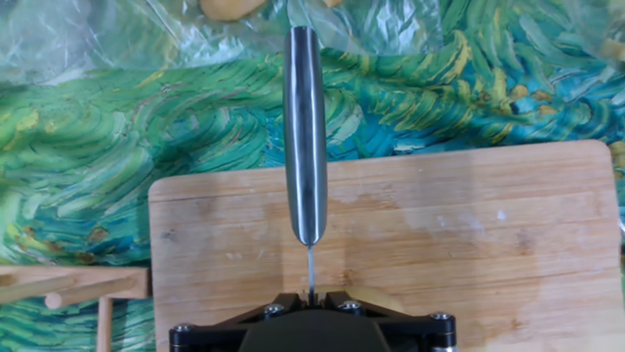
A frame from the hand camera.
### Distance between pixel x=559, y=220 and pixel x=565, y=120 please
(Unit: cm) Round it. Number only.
8

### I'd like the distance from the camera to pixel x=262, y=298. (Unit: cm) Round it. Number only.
24

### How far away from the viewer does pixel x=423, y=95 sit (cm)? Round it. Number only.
26

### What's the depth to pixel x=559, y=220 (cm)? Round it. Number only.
26

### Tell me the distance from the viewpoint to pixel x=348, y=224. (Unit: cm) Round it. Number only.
25

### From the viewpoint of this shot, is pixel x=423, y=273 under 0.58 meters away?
yes

